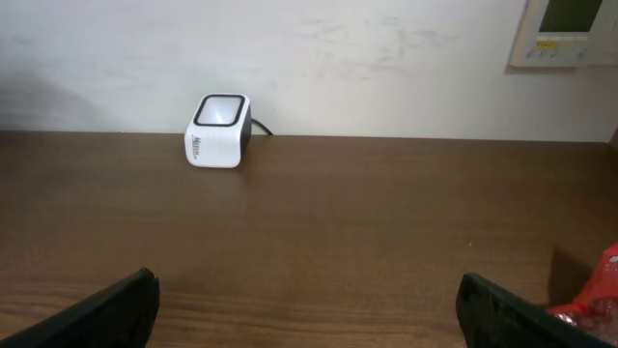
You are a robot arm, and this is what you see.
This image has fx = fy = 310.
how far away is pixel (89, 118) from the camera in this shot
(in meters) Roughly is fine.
It's 0.64 meters away.
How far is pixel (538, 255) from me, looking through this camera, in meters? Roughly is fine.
Around 0.34 meters.
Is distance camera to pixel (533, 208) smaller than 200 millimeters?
Nope.
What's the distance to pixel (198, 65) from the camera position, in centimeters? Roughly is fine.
That's 58 centimeters.
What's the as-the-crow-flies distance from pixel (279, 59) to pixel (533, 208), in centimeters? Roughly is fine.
approx 46 centimeters
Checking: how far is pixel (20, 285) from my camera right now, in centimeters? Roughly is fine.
Depth: 30 centimeters.
